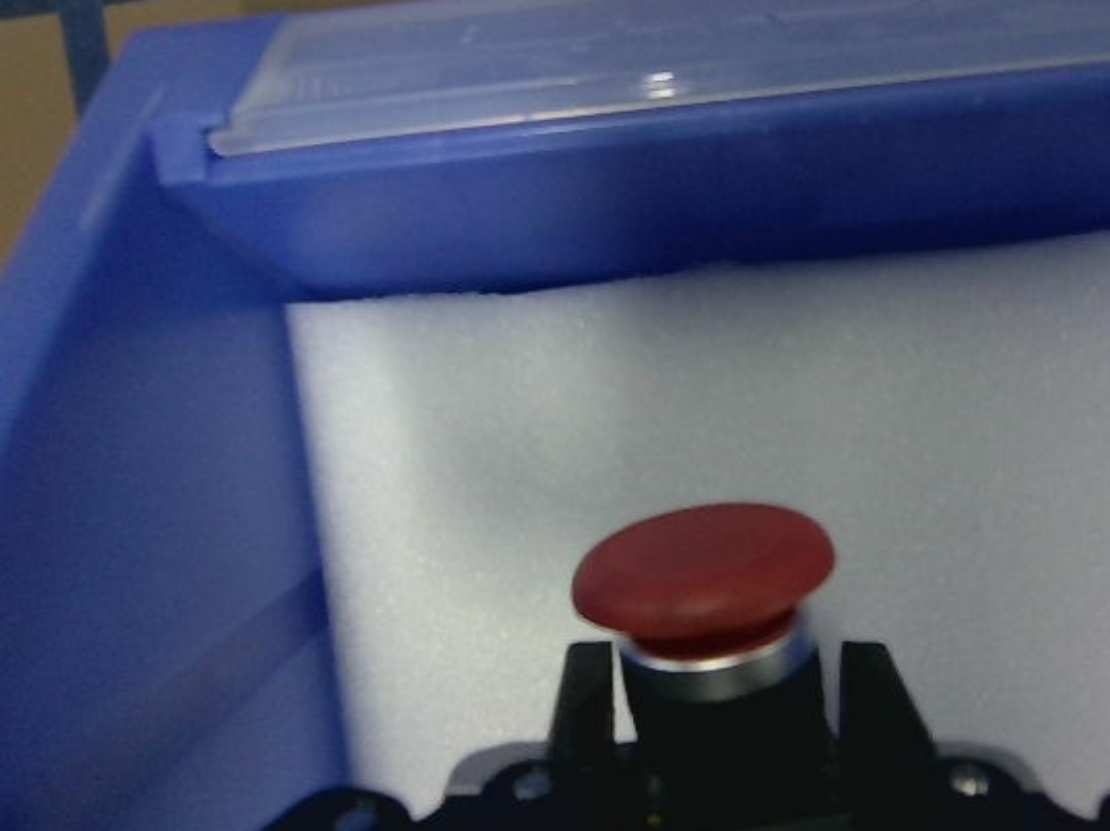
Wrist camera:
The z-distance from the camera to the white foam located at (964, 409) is 19.5 centimetres.
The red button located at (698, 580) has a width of 3.7 centimetres.
